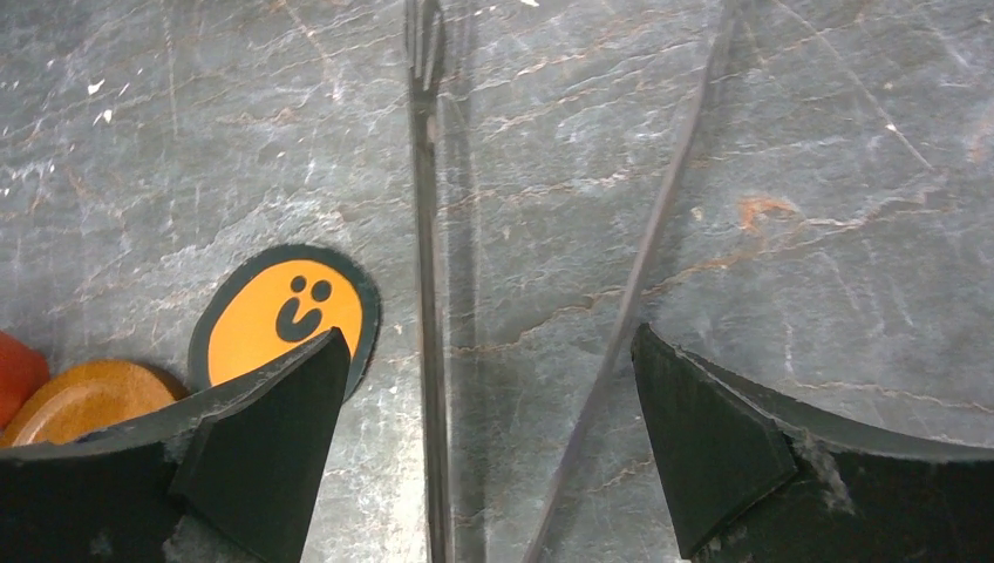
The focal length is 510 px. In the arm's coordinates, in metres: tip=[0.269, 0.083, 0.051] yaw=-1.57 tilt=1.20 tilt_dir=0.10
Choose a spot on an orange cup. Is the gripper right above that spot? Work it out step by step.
Orange cup: pixel (22, 363)
Where the gripper would land: (517, 360)
Offset right in the image ≈ -0.228 m
Offset up in the image ≈ 0.004 m
Image right, in the arm's axes = (cos(yaw), sin(yaw)) = (cos(-1.57), sin(-1.57)) = (0.001, -1.000)
Image up, in the arm's axes = (-sin(yaw), cos(yaw)) = (1.000, 0.001)
Move = offset right · image right + offset up · image up = -0.228 · (0.001, -1.000) + 0.004 · (1.000, 0.001) = (0.004, 0.228) m
Target = tip + move = (0.269, 0.083) + (0.004, 0.228) = (0.273, 0.311) m
Distance to move = √(0.004² + 0.228²) = 0.228 m
Lined up (within 0.02 m)? 0.228 ≥ 0.02, so no
